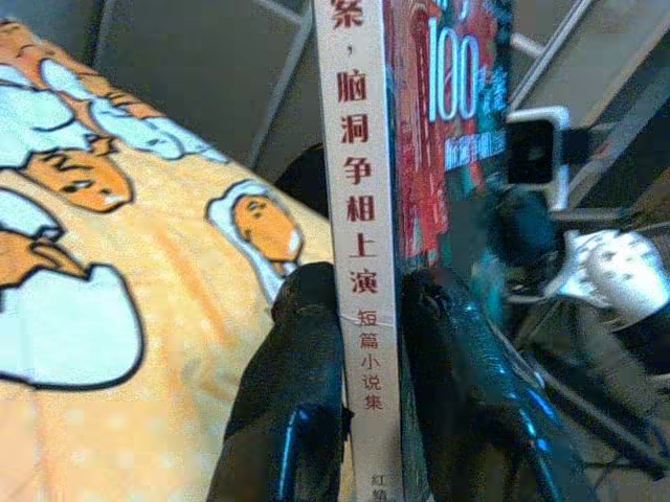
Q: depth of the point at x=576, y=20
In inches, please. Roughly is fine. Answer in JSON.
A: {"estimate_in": 48}
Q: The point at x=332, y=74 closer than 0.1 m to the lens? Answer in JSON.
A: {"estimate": true}
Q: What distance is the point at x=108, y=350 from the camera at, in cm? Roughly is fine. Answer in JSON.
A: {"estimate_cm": 33}
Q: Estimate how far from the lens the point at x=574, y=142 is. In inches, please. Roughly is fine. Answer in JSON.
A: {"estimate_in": 10}
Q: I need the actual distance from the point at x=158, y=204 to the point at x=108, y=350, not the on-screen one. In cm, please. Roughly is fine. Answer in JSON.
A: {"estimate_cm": 22}
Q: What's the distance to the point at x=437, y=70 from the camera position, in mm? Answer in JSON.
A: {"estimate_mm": 112}
